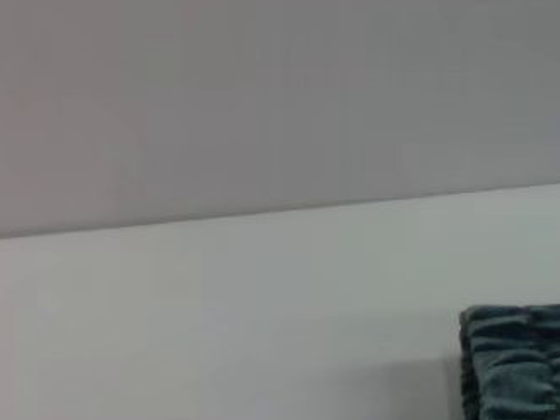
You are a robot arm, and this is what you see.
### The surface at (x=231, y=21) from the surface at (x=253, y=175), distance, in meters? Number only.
0.060

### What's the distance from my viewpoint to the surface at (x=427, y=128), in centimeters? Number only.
34.9

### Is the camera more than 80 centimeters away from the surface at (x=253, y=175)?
Nope.

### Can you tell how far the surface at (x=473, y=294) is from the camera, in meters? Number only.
0.333

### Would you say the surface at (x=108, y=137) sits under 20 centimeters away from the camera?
Nope.

